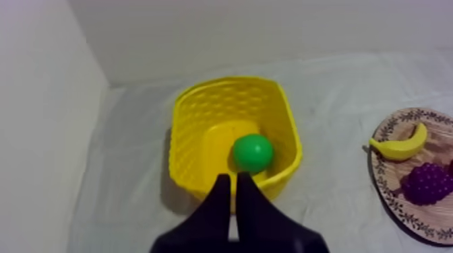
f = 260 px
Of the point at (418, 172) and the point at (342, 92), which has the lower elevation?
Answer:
The point at (342, 92).
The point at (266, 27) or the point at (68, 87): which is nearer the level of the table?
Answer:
The point at (266, 27).
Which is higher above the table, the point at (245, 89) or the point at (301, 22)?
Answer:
The point at (301, 22).
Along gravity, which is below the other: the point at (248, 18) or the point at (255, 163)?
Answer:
The point at (255, 163).
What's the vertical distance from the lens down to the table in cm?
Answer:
41cm.
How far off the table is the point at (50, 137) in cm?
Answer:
12cm.
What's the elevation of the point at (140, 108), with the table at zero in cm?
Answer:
0cm.
